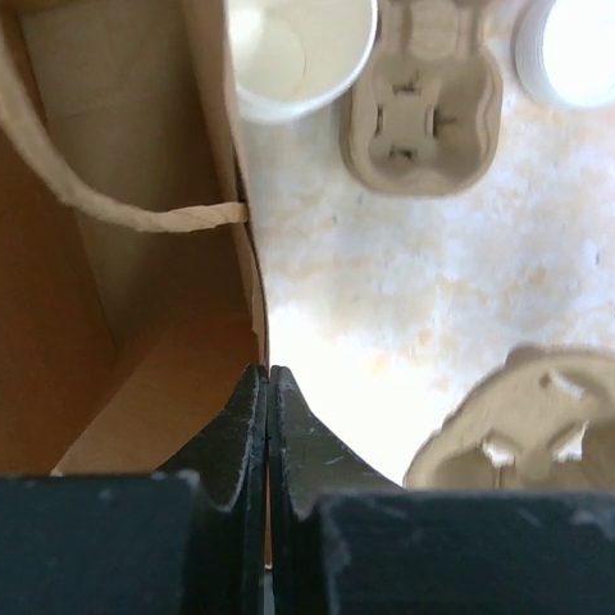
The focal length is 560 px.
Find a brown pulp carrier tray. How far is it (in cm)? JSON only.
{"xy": [424, 103], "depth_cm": 40.7}
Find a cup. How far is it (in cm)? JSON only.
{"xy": [299, 39], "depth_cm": 38.5}
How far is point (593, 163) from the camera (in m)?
0.47
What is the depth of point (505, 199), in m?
0.46
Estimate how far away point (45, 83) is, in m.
0.39
